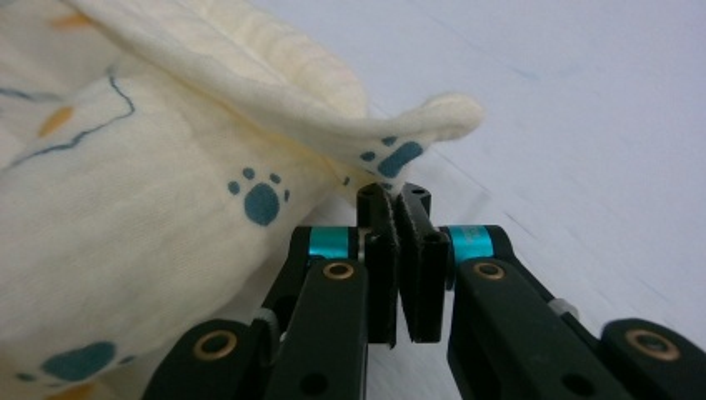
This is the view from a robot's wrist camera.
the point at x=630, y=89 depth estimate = 0.168 m
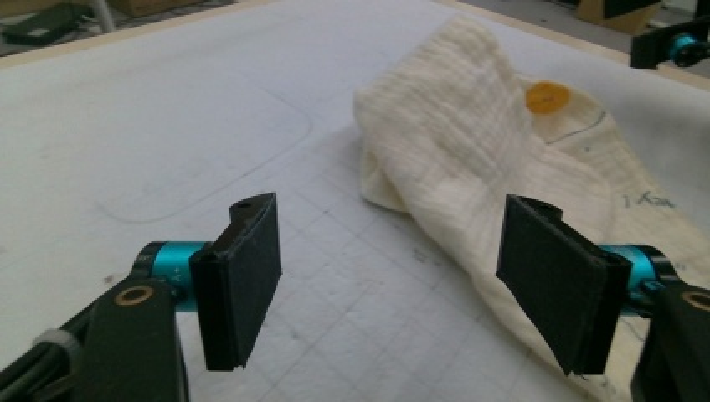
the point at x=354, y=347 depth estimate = 0.153 m
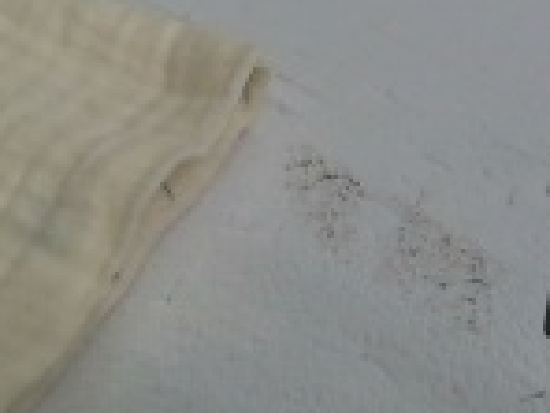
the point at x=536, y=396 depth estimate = 0.156 m
